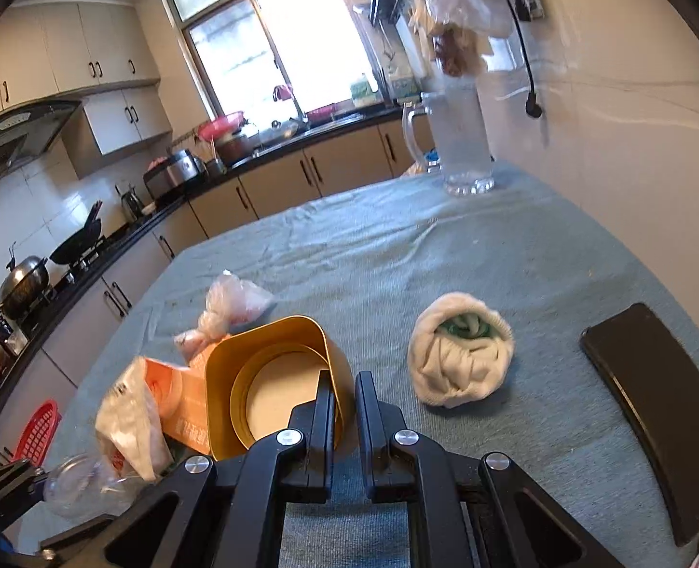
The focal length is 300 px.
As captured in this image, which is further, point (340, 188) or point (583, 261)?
point (340, 188)

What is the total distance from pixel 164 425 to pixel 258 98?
2.093 metres

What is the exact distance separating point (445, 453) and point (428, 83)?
165.5 centimetres

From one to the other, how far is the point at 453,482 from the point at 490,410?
0.102 m

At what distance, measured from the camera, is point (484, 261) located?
25.0 cm

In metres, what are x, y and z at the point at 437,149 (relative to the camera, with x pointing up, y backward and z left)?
(0.196, -0.385, -0.128)

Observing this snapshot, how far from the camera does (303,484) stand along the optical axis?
60 millimetres

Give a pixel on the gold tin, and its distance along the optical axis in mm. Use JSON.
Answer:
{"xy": [269, 355], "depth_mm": 138}

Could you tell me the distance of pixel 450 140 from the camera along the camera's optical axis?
35.8cm

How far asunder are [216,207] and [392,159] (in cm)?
96.2

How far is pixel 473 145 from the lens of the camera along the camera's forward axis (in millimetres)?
348

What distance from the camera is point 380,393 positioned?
0.579ft

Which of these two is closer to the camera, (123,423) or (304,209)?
(123,423)

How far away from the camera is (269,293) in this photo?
290mm

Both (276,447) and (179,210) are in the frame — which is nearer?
(276,447)

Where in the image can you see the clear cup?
(81,485)

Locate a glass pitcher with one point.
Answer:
(462,143)

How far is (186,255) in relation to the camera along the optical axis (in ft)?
1.849

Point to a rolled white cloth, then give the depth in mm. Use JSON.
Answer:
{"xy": [462, 355], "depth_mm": 137}

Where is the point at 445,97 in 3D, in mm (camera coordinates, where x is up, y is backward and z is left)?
(248, -321, -129)

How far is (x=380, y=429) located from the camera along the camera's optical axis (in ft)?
0.266
